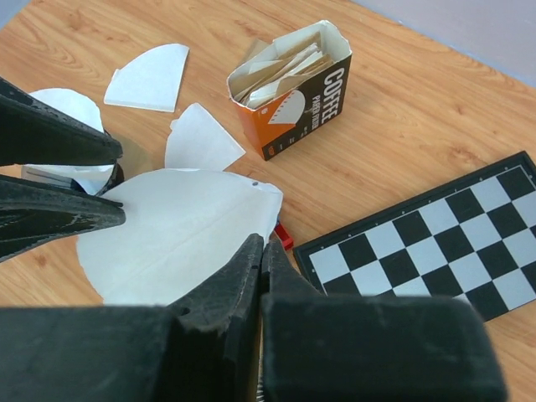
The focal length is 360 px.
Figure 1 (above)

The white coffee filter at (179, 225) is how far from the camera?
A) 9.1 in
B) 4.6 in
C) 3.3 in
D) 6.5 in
D) 6.5 in
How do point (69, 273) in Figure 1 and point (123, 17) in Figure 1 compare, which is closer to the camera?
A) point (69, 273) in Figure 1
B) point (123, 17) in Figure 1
A) point (69, 273) in Figure 1
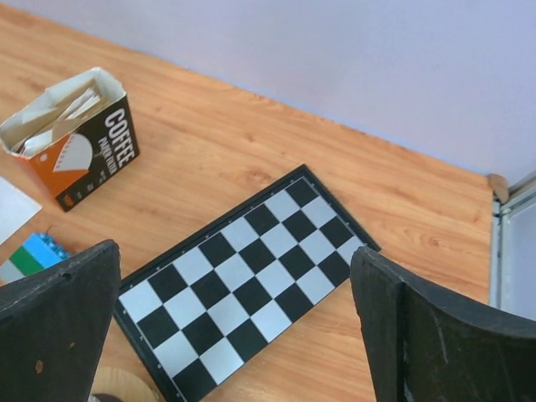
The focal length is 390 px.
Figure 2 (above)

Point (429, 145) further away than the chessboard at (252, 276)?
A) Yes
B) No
A) Yes
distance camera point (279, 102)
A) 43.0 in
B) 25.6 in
B) 25.6 in
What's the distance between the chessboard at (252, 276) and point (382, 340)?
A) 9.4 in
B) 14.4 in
B) 14.4 in
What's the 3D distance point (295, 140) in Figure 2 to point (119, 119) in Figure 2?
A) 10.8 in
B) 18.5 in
A) 10.8 in
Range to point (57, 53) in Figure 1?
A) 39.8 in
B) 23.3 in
B) 23.3 in
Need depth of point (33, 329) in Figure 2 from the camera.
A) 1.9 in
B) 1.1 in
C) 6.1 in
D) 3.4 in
D) 3.4 in
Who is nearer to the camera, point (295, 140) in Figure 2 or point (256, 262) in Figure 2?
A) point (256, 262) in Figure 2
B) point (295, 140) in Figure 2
A) point (256, 262) in Figure 2
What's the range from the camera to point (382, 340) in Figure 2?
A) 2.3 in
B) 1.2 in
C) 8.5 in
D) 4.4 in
D) 4.4 in
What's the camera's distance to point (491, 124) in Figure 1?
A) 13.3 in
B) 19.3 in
B) 19.3 in
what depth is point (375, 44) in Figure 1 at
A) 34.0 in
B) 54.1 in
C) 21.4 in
C) 21.4 in
